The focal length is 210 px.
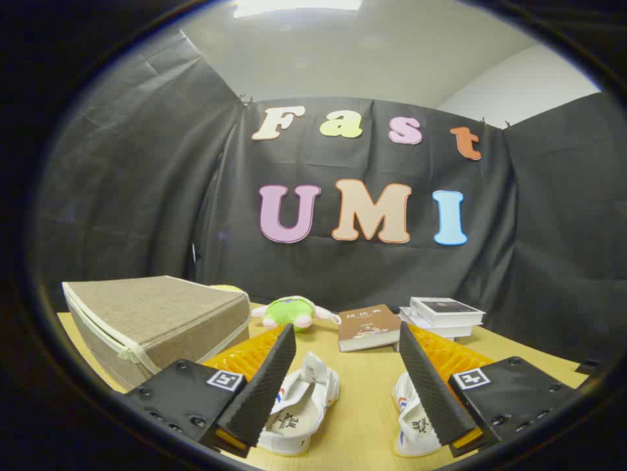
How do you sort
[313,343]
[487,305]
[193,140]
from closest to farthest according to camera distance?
[313,343] → [487,305] → [193,140]

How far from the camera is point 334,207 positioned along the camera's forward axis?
1016mm

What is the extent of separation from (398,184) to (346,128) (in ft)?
1.561

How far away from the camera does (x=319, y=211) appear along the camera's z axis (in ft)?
3.380

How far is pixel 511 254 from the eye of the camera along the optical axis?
29.98 inches

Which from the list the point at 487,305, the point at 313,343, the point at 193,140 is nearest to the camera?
the point at 313,343

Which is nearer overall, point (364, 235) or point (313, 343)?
point (313, 343)

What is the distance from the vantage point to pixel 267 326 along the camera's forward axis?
1.627 feet

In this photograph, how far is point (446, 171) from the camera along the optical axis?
3.064ft

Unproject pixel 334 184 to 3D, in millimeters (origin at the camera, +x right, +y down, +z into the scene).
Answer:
(95, -291, 1029)

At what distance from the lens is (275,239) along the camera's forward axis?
3.470ft

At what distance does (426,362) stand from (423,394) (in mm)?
21

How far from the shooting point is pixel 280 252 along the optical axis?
3.441 ft

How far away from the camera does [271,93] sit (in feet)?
4.019

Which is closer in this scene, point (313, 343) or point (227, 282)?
point (313, 343)

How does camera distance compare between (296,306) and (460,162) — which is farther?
(460,162)

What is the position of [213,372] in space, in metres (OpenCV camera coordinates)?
(-0.049, 0.067, 0.068)

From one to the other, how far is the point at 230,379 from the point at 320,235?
96.0cm

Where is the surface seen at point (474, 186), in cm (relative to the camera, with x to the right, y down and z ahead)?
(85.0, -32.6, 89.0)

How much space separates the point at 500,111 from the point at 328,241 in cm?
158.8

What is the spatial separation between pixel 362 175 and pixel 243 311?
907 millimetres

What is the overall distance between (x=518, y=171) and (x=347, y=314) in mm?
1305

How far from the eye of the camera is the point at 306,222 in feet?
3.401
